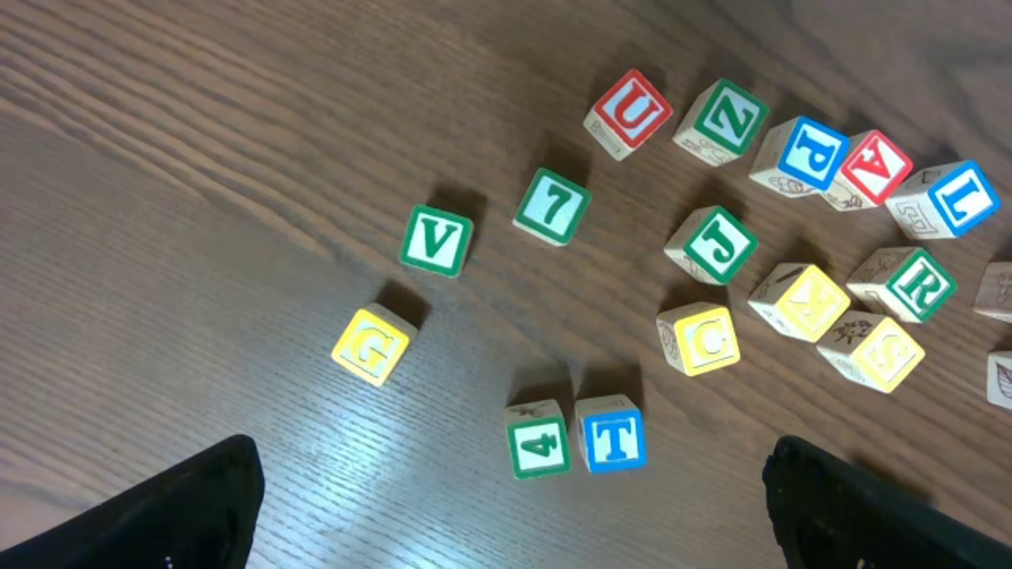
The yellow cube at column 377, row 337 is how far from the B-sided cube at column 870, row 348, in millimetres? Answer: Just about 254 millimetres.
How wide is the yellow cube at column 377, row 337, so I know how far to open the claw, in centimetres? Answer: Something like 3.0 centimetres.
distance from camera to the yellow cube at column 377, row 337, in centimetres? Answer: The depth is 25.6 centimetres.
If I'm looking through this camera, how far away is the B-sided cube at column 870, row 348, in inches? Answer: It's 10.4 inches away.
